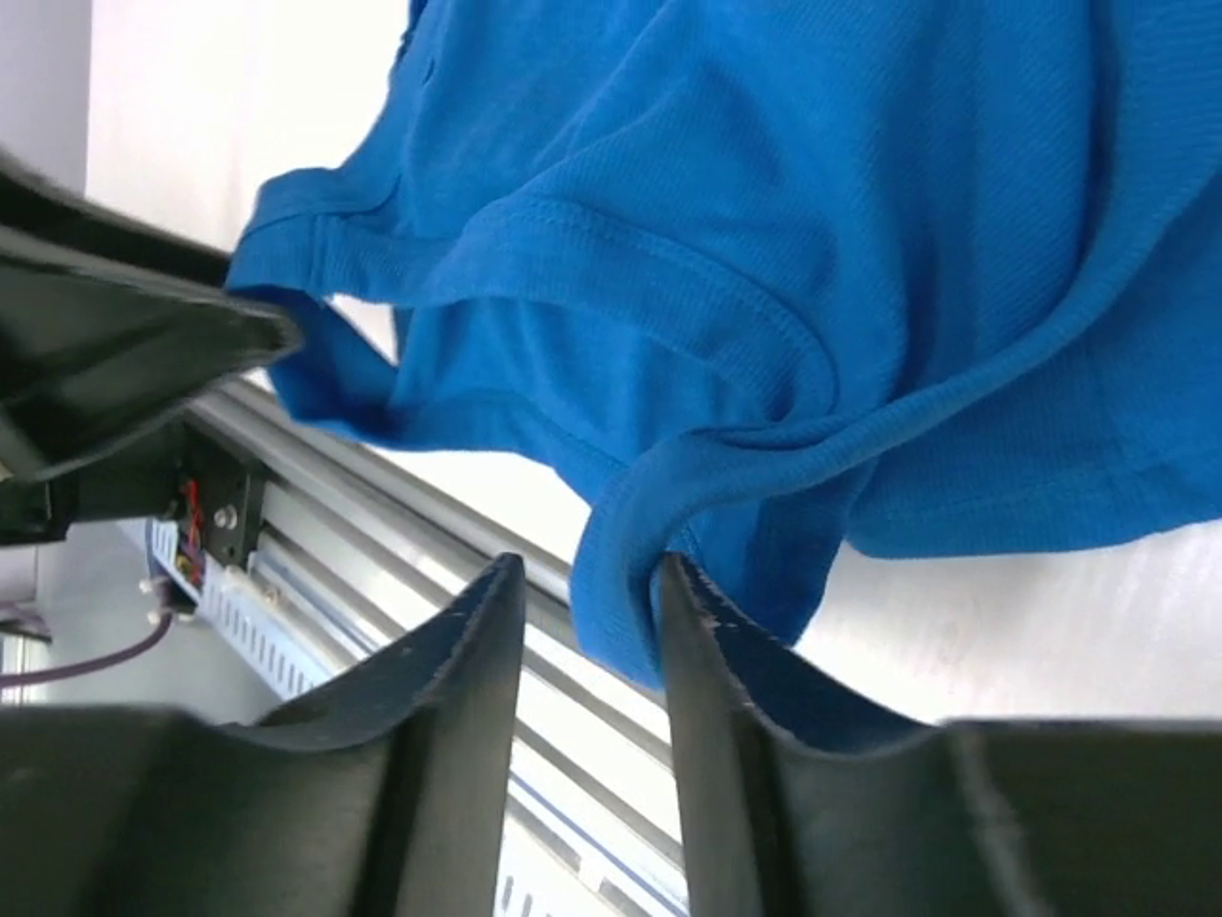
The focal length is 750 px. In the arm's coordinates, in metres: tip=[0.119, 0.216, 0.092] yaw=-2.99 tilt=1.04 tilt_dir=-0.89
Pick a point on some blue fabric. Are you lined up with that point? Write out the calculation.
Blue fabric: at (808, 276)
Spot straight below the gripper: (611, 562)
Offset right in the image: about 0.024 m
Offset up in the image: about 0.063 m
Image right, in the arm's axes = (cos(yaw), sin(yaw)) = (cos(-2.99), sin(-2.99)) = (-0.989, -0.151)
Image up, in the arm's axes = (-sin(yaw), cos(yaw)) = (0.151, -0.989)
Move = offset right * image right + offset up * image up = 0.024 * (-0.989, -0.151) + 0.063 * (0.151, -0.989) = (-0.014, -0.066) m
Goal = tip + move = (0.119, 0.216) + (-0.014, -0.066) = (0.105, 0.150) m
Distance to move = sqrt((-0.014)^2 + (-0.066)^2) = 0.067 m
Lined up (within 0.02 m)? 0.067 >= 0.02, so no
